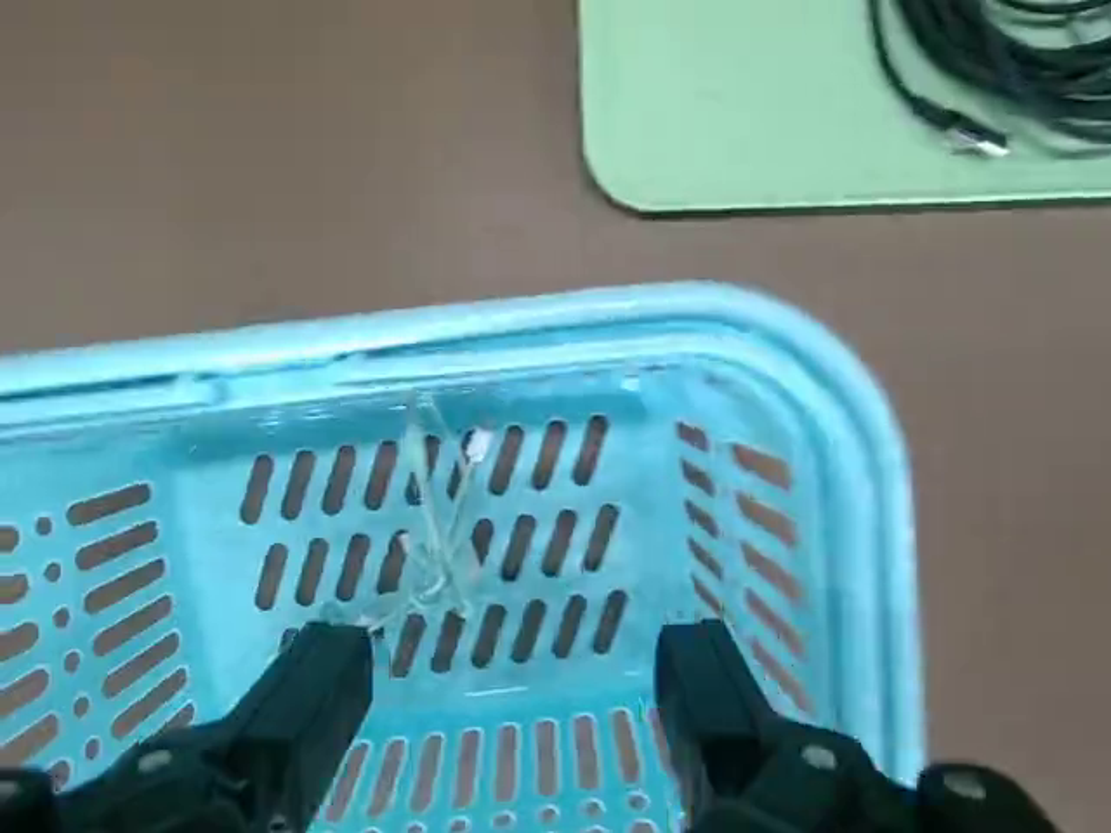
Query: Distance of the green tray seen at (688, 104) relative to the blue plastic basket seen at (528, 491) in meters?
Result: approximately 0.210 metres
